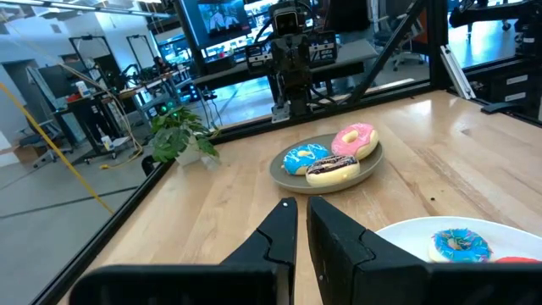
Input: Where does the blue iced sprinkled donut at pixel <461, 246> sit, left or right, with respect to the gripper? Tell me briefly.
Output: Hmm, right.
Input: Where does the white plate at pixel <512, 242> sit, left or right, with respect to the gripper? Tell me briefly.
Output: Hmm, right.
Input: how far do I still have to push forward to be even with the blue iced sprinkled donut at pixel <461, 246>
Give it in centimeters. Tell me briefly.
Output: 10.9 cm in the pointing direction.
Input: How far do you have to raise or lower the gripper, in its own frame, to point straight at the white plate (centimeters)? Answer in a sentence.
Output: Moving 9.8 cm down aligns it.
Input: Report the blue iced sprinkled donut at pixel <461, 246>'s offset above or below the gripper's aim line in the tool frame. Give it in centimeters. Answer in a sentence.
Output: That's 10.9 cm down, gripper frame.
